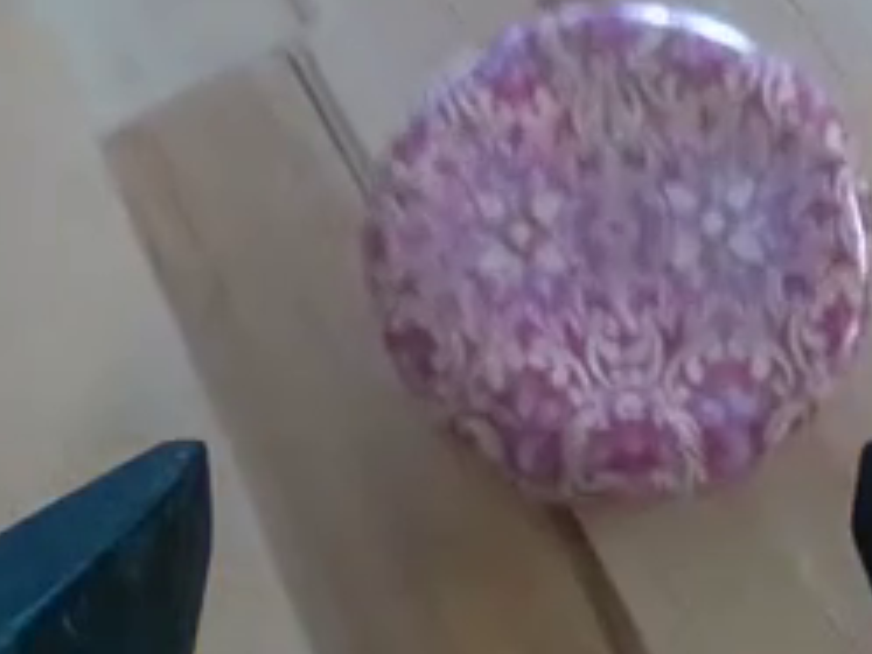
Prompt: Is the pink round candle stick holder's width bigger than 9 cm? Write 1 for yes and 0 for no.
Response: 0

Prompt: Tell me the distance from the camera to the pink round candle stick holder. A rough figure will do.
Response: Looks like 14 cm.

